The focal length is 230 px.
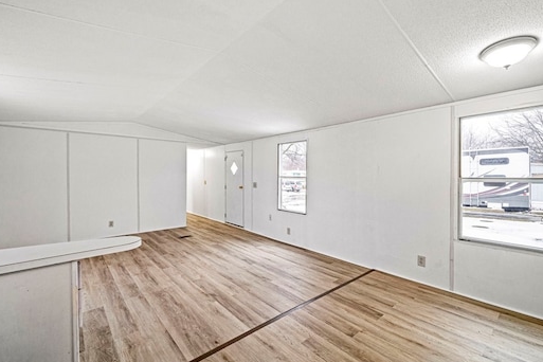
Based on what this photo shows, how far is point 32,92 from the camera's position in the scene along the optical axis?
8.19 ft

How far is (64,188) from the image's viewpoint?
4295mm

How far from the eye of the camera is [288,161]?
490 centimetres

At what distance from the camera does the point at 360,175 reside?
3.70 metres

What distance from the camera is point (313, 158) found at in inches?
171

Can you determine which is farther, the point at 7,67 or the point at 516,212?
the point at 516,212

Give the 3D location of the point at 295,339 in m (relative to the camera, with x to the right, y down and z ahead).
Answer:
(0.19, 1.32, 1.98)

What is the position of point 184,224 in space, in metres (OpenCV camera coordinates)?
(-2.30, 1.14, 5.94)

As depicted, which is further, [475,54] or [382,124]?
[382,124]

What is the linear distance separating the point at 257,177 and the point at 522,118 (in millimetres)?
4173

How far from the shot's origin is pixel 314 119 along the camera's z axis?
12.1ft

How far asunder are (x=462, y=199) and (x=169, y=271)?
12.5 feet

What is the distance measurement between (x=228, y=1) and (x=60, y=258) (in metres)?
1.64

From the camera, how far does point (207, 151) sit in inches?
283

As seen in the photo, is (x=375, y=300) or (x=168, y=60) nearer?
(x=168, y=60)

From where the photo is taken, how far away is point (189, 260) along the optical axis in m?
3.69

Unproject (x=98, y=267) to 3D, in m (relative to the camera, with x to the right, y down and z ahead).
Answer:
(-2.56, 1.27, 3.28)

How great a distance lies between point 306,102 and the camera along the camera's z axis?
3.05 metres

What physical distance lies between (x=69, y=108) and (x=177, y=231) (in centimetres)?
325

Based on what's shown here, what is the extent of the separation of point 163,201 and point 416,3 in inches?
224

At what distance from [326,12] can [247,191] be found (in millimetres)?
4633

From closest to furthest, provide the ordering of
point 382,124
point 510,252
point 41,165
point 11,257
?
point 11,257
point 510,252
point 382,124
point 41,165

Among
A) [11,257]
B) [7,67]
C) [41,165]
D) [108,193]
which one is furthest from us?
[108,193]
